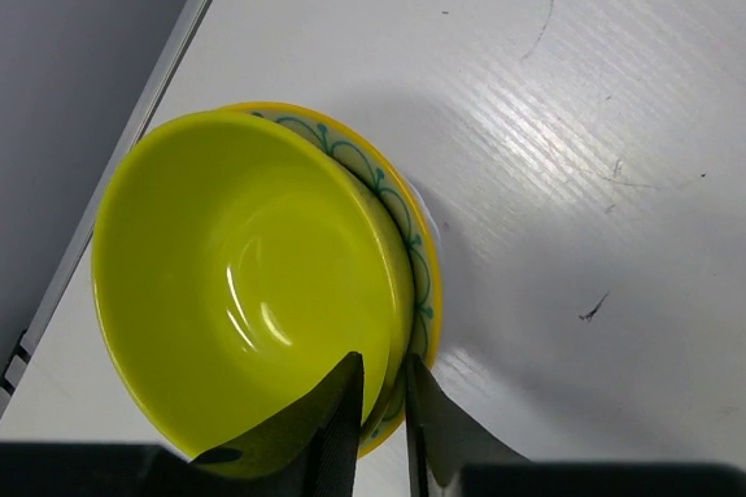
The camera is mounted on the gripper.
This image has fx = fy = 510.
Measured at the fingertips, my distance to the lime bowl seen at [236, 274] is 7.8 cm.
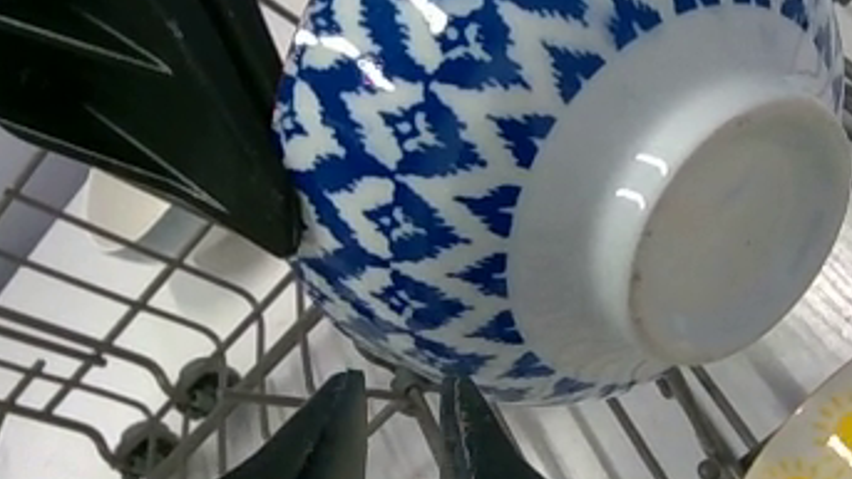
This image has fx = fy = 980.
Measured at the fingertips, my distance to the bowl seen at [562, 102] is 5.0 cm.
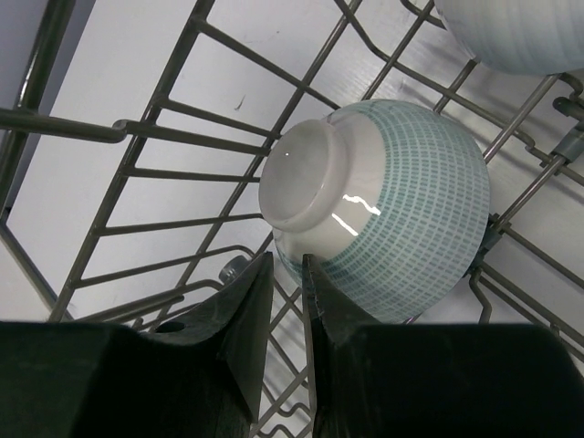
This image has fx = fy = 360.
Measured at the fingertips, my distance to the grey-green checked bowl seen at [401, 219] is 5.0 cm.
